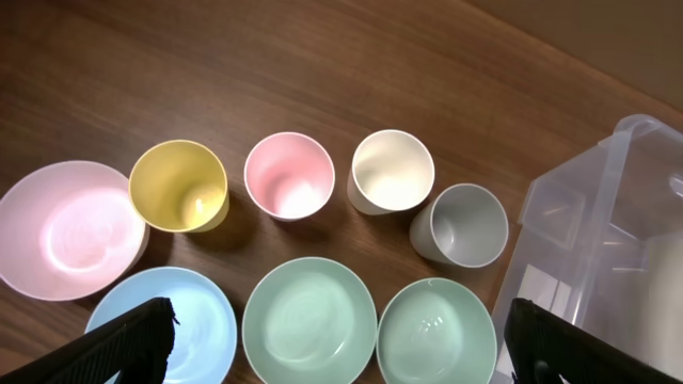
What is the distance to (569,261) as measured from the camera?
11.29 inches

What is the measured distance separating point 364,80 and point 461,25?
6.71 inches

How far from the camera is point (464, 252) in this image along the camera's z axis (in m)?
0.366

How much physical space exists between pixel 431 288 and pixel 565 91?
1.117 feet

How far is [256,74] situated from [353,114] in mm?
123

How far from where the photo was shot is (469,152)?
424 millimetres

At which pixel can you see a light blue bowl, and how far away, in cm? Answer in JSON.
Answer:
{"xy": [203, 324], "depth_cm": 33.1}

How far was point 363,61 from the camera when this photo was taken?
43.1 cm

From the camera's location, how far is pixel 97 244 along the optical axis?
33.3cm

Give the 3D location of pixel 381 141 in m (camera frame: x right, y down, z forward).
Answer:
(0.037, -0.050, 0.331)

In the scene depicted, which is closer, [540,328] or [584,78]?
[540,328]

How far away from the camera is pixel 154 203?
305 mm

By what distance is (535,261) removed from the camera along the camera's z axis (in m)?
0.360

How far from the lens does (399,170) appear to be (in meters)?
0.360

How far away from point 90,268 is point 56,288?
2.9cm

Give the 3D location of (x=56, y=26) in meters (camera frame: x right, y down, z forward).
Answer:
(-0.317, -0.185, 0.380)

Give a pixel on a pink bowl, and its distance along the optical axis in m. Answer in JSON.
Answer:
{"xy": [67, 228], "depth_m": 0.332}

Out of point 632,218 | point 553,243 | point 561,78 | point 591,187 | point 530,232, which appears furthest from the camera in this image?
point 561,78

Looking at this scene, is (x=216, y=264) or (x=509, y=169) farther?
(x=509, y=169)
